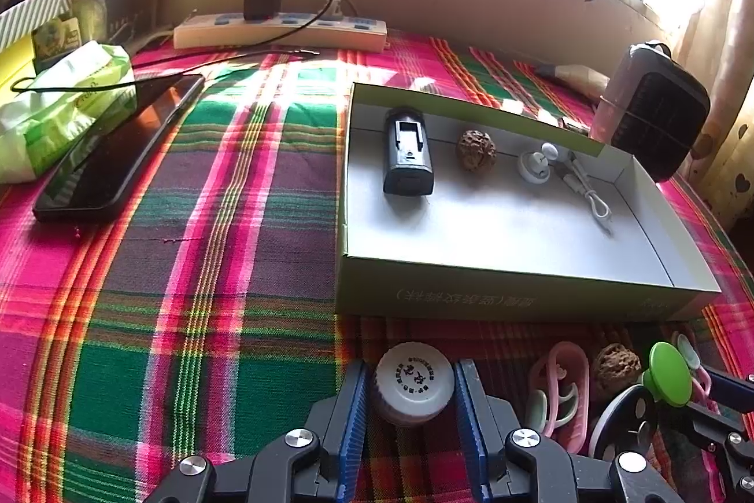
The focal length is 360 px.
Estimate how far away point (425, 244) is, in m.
0.174
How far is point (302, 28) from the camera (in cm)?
30.0
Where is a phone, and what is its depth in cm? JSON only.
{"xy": [116, 153], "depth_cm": 15.9}
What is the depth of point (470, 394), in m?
0.097
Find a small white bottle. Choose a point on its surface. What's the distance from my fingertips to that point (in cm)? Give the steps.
Where the fingertips would meet: pixel (409, 372), depth: about 13.1 cm
Small white bottle: pixel (412, 385), depth: about 11.2 cm
Forward = object depth - fingertip depth = 11.2 - 13.1 = -1.9 cm
Right of the fingertips: about 0.1 cm
Down from the fingertips: about -0.1 cm
Straight-line distance = sqrt(forward^2 + right^2 + down^2) = sqrt((-1.9)^2 + 0.1^2 + (-0.1)^2) = 1.9 cm
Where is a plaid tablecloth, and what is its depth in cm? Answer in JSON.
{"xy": [180, 263], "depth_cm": 13.6}
